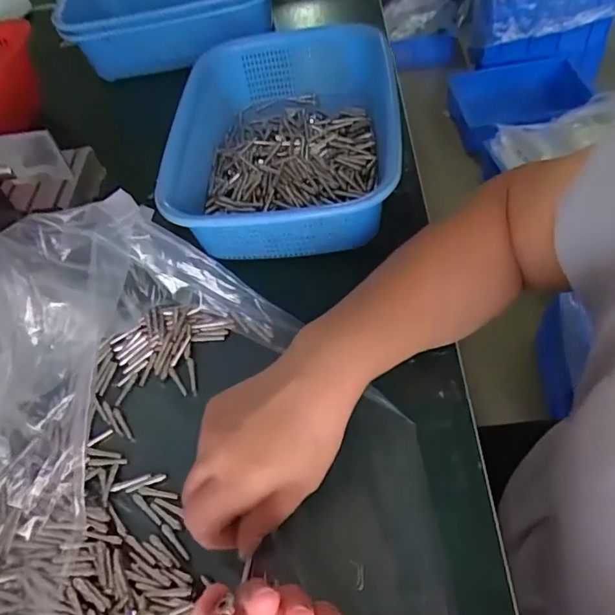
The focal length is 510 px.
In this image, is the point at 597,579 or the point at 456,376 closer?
the point at 597,579

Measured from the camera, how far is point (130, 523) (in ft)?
1.133

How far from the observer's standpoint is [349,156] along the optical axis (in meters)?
0.506

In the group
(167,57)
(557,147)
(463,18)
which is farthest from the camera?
(463,18)

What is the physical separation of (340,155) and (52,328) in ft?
0.993

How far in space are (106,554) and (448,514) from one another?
0.219 meters

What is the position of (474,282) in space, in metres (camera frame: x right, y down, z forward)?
(0.111, -0.016, 0.339)

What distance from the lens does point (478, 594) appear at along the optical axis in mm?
288

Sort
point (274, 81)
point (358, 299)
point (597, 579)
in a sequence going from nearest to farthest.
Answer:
point (597, 579) → point (358, 299) → point (274, 81)

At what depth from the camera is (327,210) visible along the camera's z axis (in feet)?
1.275

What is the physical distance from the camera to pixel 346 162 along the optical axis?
0.500 m

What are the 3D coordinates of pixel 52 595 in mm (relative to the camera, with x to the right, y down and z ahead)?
(-159, 179, 318)

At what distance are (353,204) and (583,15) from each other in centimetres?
160.8

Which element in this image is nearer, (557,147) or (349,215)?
(349,215)

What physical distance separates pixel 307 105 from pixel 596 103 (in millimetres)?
1068

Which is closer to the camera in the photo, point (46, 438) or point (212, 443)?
point (212, 443)

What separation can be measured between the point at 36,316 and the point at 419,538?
0.989 feet

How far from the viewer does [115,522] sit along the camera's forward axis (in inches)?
13.57

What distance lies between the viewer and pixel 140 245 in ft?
1.189

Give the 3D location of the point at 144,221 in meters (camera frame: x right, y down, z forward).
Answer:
(-0.113, -0.059, 0.353)

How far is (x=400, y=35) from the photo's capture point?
2092mm

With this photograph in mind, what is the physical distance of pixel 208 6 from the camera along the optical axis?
0.609m

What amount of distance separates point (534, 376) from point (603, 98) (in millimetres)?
747
